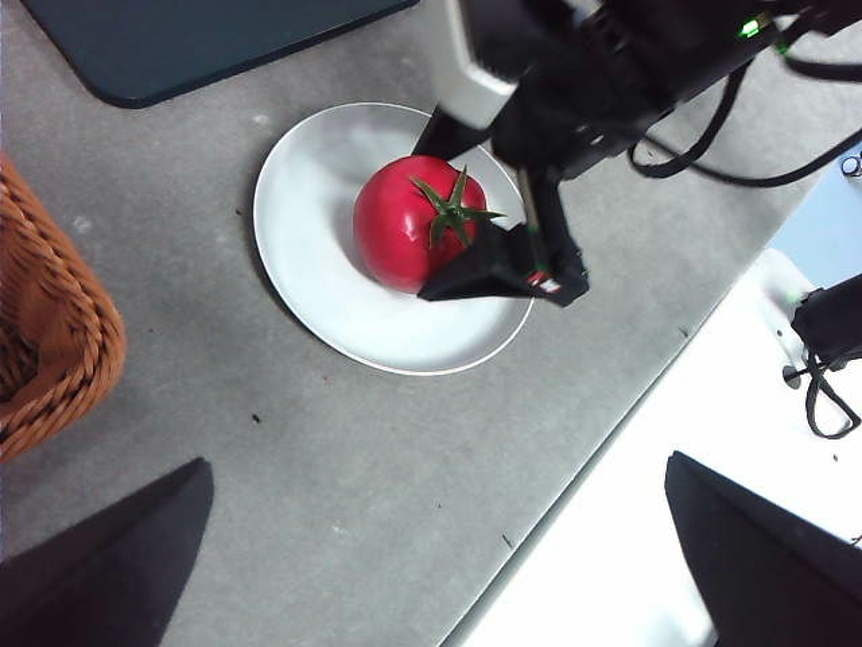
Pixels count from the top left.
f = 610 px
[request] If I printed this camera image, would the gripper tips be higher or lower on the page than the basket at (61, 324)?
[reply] lower
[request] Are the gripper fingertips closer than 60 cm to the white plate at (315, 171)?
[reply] yep
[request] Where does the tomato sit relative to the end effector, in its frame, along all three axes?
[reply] 2 cm to the left, 1 cm up, 22 cm forward
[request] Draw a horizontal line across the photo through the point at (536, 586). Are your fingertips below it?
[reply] nope
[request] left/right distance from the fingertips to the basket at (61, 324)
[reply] 16 cm to the left
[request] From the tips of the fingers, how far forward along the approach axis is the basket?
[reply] about 14 cm
